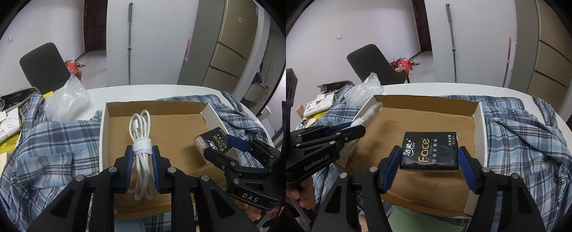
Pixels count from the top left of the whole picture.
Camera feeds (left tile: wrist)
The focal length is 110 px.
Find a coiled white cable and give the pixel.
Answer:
[141,128]

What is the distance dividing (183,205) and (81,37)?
4.001 metres

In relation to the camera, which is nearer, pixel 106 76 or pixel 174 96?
pixel 174 96

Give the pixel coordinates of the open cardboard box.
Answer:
(105, 125)

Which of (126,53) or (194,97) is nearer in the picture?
(194,97)

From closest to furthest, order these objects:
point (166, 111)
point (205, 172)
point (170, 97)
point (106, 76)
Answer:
1. point (205, 172)
2. point (166, 111)
3. point (170, 97)
4. point (106, 76)

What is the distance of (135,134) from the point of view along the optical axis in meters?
0.135

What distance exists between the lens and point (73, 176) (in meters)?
0.122

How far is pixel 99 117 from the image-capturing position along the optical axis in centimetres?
20.0

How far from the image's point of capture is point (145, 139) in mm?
119

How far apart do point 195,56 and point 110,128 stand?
120.6cm

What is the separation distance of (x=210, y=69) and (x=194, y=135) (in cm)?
88.7

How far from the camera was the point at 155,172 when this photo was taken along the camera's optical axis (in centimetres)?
8.3

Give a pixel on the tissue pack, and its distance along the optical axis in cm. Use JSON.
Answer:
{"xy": [211, 141], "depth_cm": 13.7}

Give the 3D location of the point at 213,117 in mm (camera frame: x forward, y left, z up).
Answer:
(220, -166, 7)

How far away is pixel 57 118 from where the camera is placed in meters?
0.166

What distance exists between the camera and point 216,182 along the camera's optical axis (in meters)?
0.150

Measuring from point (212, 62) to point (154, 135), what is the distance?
0.950 metres

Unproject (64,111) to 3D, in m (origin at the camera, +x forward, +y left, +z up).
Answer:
(0.180, 0.158, 0.017)

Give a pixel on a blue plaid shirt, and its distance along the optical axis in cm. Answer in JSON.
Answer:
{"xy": [50, 142], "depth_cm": 12.0}

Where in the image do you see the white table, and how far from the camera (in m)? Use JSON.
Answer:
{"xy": [143, 91], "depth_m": 0.314}

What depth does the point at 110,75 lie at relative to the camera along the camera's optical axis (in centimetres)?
122.4

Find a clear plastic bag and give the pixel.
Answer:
(70, 103)
